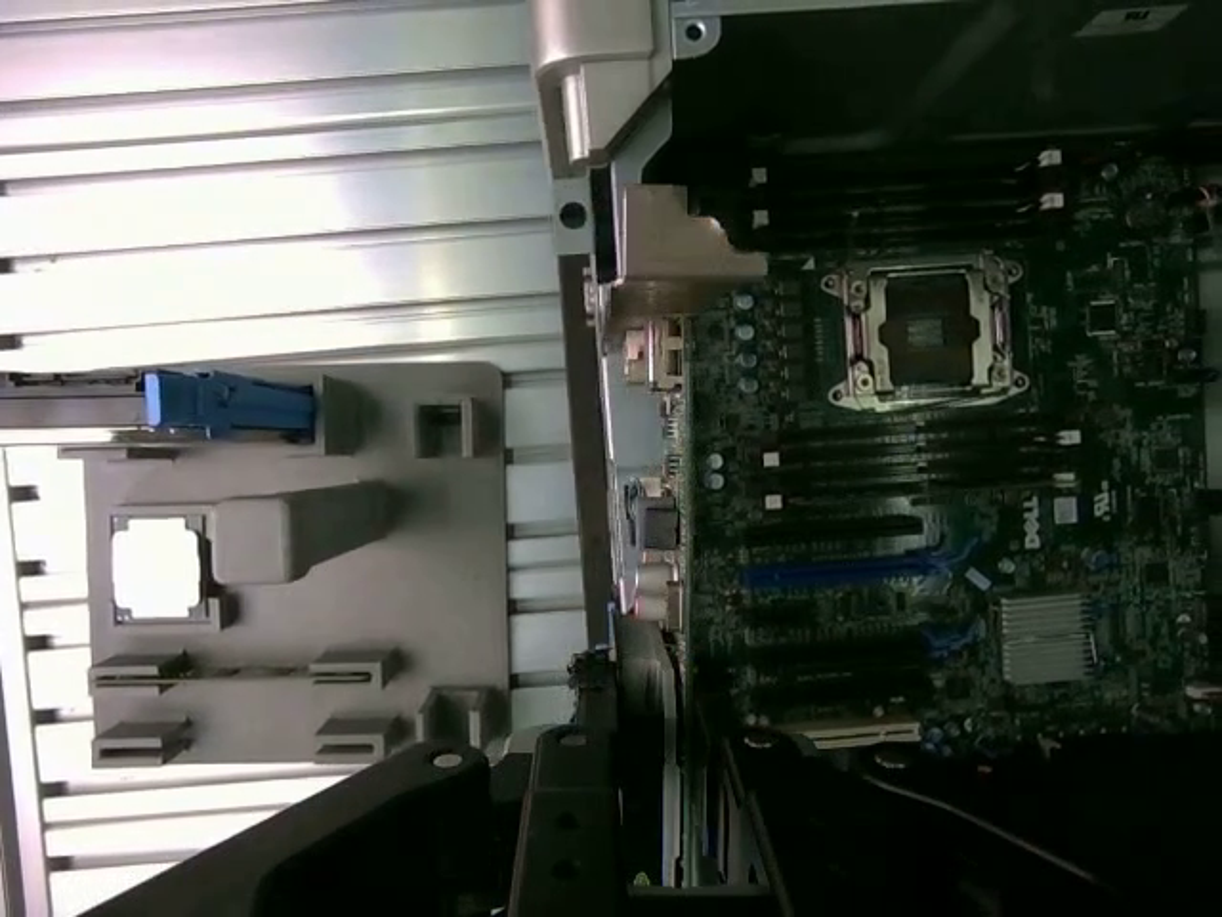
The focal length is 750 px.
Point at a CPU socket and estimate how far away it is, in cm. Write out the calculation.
Pixel: (927, 319)
Edge pixels: (846, 338), (1008, 327)
Apparent size = sqrt((1008 - 846)**2 + (338 - 327)**2) = 162 px
Real size ~ 8.2 cm
Distance from the camera = focal length * real size / apparent size = 750 * 8.2 / 162 = 38.0 cm
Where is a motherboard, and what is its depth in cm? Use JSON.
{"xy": [940, 438], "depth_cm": 37.5}
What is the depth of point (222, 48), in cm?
38.6
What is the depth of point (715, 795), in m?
0.112
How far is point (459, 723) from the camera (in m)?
0.378
